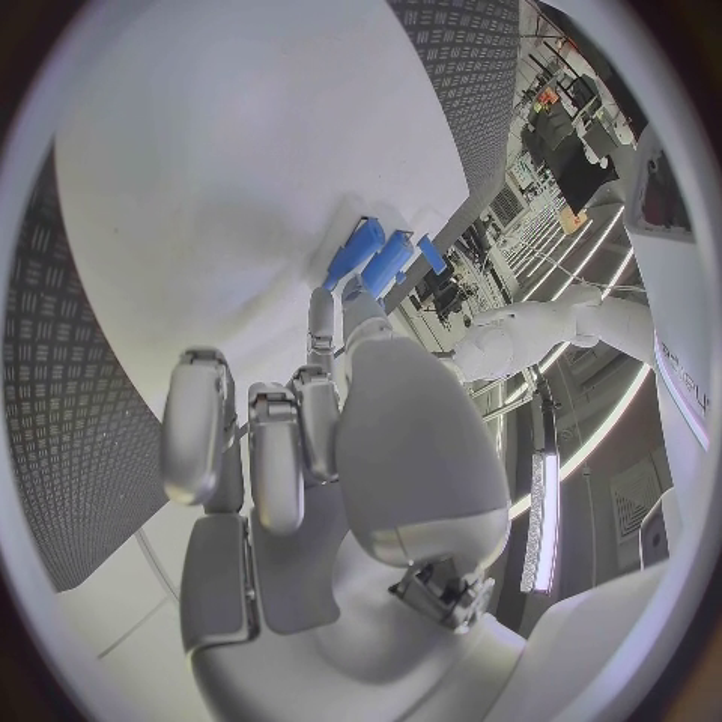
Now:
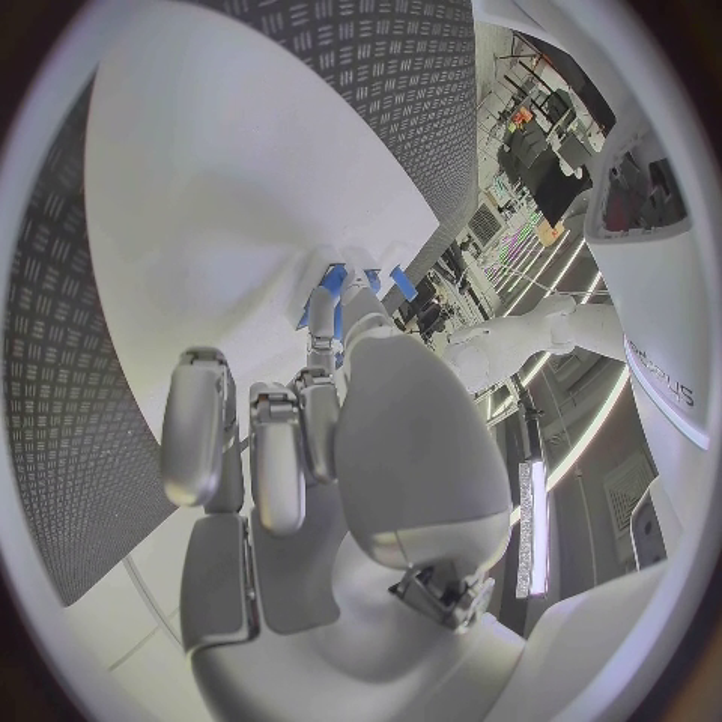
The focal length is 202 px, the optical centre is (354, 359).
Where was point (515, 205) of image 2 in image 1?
[537, 188]
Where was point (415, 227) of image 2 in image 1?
[447, 194]
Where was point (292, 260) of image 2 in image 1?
[314, 210]
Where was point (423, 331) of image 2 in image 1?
[439, 311]
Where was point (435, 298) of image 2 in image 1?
[453, 277]
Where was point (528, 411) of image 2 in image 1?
[545, 402]
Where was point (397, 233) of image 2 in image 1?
[430, 197]
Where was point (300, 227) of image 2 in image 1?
[326, 166]
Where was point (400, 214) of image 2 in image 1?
[436, 174]
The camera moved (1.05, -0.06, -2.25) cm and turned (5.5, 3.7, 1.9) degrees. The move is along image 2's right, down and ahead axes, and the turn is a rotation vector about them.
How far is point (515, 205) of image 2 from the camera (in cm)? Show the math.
In image 1: (537, 188)
Lens distortion: too large to triangulate
Estimated depth ~ 205.4 cm
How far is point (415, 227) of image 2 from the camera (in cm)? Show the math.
In image 1: (447, 194)
Lens distortion: too large to triangulate
Estimated depth ~ 22.6 cm
